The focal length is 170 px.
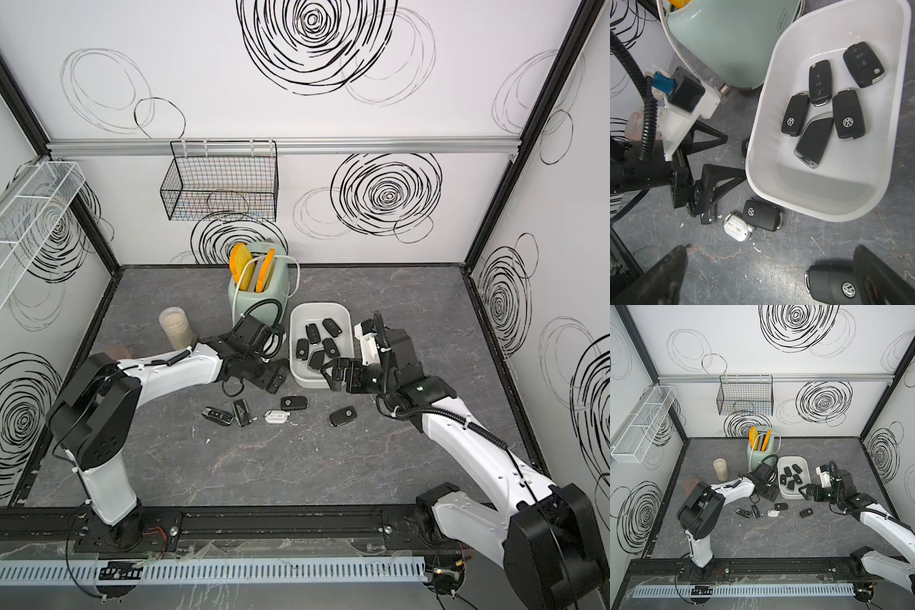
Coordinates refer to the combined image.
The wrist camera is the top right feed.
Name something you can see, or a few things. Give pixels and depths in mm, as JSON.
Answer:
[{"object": "white oval tag", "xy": [737, 230], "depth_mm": 278}, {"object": "mint-green toaster", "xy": [726, 39], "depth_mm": 251}]

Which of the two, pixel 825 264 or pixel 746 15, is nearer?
pixel 825 264

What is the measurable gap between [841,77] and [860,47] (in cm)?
4.0

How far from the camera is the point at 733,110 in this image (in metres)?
0.384

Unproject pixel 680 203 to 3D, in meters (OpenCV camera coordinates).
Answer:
(-0.102, 0.060, 0.221)

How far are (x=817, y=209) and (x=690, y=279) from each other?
299 millimetres

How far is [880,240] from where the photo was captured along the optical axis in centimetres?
18.2

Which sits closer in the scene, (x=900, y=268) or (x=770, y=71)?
(x=900, y=268)

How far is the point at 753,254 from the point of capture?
0.872 feet

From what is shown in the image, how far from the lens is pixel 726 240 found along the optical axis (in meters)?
0.303

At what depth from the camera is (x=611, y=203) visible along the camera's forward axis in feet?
2.097

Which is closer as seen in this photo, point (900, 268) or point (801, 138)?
point (900, 268)

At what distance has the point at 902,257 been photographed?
0.168 m

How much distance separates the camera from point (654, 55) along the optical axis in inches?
26.74

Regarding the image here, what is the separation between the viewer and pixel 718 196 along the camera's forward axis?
0.795 feet

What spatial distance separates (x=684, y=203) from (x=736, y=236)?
0.103 meters

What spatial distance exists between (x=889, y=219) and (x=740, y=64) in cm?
29.1

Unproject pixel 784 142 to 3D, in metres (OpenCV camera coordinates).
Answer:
(0.036, -0.015, 0.278)
